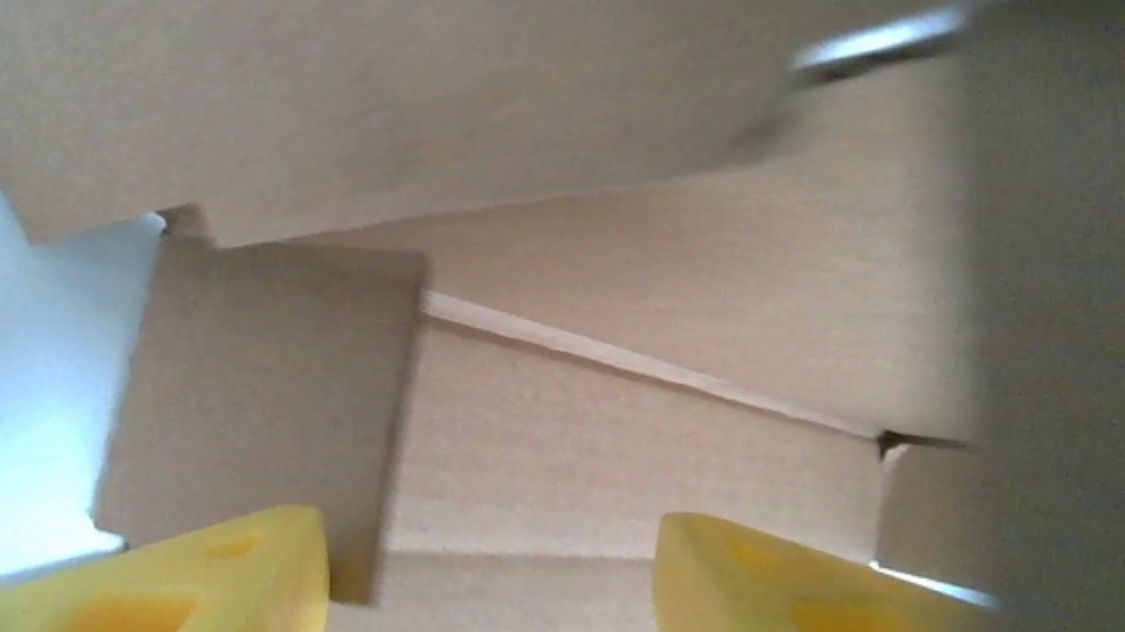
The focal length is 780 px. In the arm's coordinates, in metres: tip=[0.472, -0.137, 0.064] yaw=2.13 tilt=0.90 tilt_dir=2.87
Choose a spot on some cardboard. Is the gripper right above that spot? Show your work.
Cardboard: at (271, 362)
Spot straight below the gripper: (288, 489)
Error right in the image ≈ -0.015 m
Error up in the image ≈ 0.023 m
Image right, in the arm's axes = (cos(yaw), sin(yaw)) = (cos(2.13), sin(2.13)) = (-0.531, 0.848)
Image up, in the arm's axes = (-sin(yaw), cos(yaw)) = (-0.848, -0.531)
Move = error right × image right + error up × image up = -0.015 × (-0.531, 0.848) + 0.023 × (-0.848, -0.531) = (-0.012, -0.025) m
New position = tip + move = (0.472, -0.137) + (-0.012, -0.025) = (0.460, -0.162) m
Distance to move = √((-0.012)² + (-0.025)²) = 0.028 m
Lined up (within 0.02 m)? 0.028 ≥ 0.02, so no
